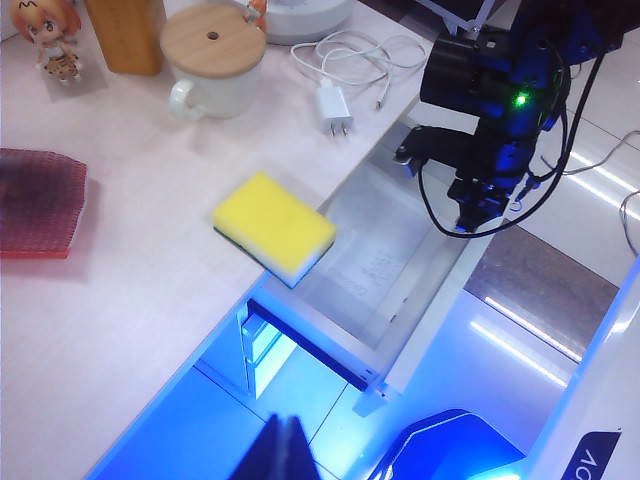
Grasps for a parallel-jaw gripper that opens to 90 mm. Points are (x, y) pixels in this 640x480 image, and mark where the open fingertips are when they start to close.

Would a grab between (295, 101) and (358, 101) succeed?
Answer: Yes

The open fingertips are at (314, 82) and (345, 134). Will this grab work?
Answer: Yes

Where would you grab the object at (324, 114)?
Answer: [[305, 111], [349, 103]]

